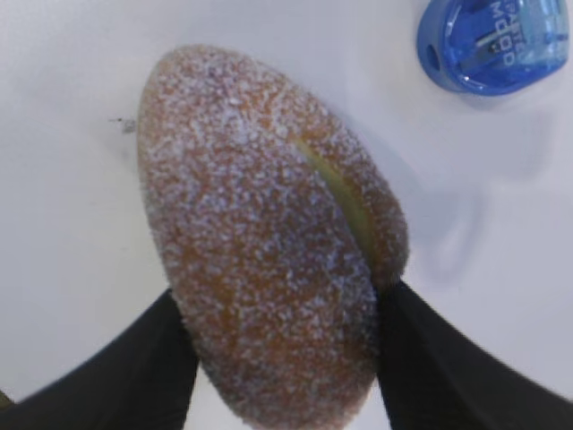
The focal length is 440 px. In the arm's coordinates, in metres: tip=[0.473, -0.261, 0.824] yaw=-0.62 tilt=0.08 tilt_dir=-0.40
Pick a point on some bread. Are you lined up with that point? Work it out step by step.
Bread: pixel (269, 242)
Where the gripper would land: (283, 289)
Offset right in the picture ~ -0.006 m
Offset up in the picture ~ 0.029 m
Picture right, in the arm's axes = (cos(yaw), sin(yaw)) = (cos(-0.62), sin(-0.62)) = (0.814, -0.581)
Picture up, in the arm's axes = (-sin(yaw), cos(yaw)) = (0.581, 0.814)
Move = offset right * picture right + offset up * picture up = -0.006 * (0.814, -0.581) + 0.029 * (0.581, 0.814) = (0.012, 0.027) m
Goal = tip + move = (0.473, -0.261) + (0.012, 0.027) = (0.485, -0.234) m
Length of the move = sqrt(0.012**2 + 0.027**2) = 0.030 m
Lined up (within 0.02 m)? 0.030 >= 0.02, so no
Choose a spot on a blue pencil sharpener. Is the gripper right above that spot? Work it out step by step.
Blue pencil sharpener: pixel (492, 44)
Where the gripper would land: (283, 289)
Offset right in the picture ~ 0.063 m
Offset up in the picture ~ 0.063 m
Picture right, in the arm's axes = (cos(yaw), sin(yaw)) = (cos(-0.62), sin(-0.62)) = (0.814, -0.581)
Picture up, in the arm's axes = (-sin(yaw), cos(yaw)) = (0.581, 0.814)
Move = offset right * picture right + offset up * picture up = 0.063 * (0.814, -0.581) + 0.063 * (0.581, 0.814) = (0.088, 0.015) m
Goal = tip + move = (0.473, -0.261) + (0.088, 0.015) = (0.561, -0.246) m
Length of the move = sqrt(0.088**2 + 0.015**2) = 0.089 m
Lined up (within 0.02 m)? 0.089 >= 0.02, so no
